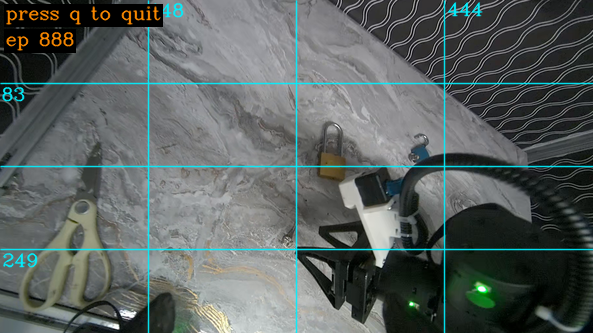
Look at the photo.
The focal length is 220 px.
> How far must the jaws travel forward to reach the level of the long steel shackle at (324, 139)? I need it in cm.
37.2 cm
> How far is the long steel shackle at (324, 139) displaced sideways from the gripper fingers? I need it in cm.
9.6 cm right
